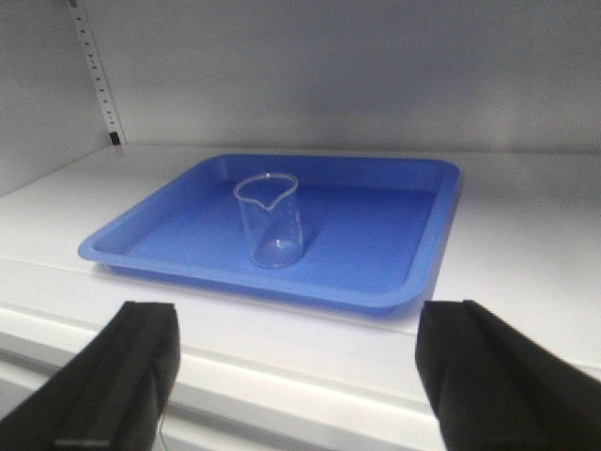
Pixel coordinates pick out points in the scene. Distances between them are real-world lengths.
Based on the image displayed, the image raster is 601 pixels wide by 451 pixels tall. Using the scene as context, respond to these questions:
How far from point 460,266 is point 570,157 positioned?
0.257 meters

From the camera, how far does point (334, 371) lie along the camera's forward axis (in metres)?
0.310

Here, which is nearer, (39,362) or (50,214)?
(39,362)

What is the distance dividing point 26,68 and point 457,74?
0.621 m

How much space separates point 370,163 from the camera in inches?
21.23

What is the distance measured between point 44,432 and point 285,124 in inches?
25.70

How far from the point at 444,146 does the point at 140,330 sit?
1.889 feet

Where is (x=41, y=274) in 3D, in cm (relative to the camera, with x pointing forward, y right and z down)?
(46.7, -25.8, 6.4)

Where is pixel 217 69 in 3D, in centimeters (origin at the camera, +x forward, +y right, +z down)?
(70.6, -12.6, -21.3)

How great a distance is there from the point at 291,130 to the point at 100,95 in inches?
14.33

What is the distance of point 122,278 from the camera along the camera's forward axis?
0.439 m

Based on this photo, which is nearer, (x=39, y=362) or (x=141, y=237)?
(x=39, y=362)

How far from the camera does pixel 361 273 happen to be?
1.298 ft

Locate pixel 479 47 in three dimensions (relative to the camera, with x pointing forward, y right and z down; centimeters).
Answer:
(55.2, 21.0, -19.2)

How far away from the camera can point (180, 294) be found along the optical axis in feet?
1.322

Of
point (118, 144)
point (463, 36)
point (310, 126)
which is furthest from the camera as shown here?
point (118, 144)

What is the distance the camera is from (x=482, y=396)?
0.079 metres

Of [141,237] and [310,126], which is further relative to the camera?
[310,126]

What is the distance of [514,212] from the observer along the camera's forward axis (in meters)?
0.451

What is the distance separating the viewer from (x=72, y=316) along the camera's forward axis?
399mm

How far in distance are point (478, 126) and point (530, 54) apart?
0.099m

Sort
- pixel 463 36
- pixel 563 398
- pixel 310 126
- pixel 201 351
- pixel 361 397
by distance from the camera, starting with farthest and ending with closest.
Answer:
pixel 310 126, pixel 463 36, pixel 201 351, pixel 361 397, pixel 563 398

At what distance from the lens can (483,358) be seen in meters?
0.089
